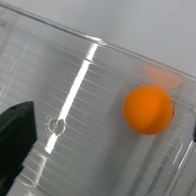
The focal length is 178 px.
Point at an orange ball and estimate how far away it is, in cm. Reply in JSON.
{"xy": [149, 109], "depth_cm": 13.1}
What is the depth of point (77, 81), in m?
0.189
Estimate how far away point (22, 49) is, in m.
0.205
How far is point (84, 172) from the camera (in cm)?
18.4
